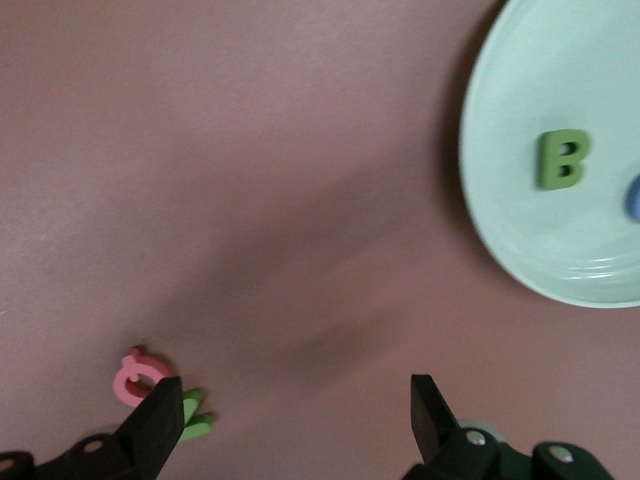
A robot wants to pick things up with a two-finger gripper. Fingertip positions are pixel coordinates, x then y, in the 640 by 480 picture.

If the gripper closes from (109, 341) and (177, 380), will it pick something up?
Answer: Yes

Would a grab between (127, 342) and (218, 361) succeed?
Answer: No

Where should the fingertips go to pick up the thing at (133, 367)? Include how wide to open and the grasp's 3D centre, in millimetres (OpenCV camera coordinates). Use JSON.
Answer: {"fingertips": [[91, 388], [183, 353]], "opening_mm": 63, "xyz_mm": [-114, 80, 237]}

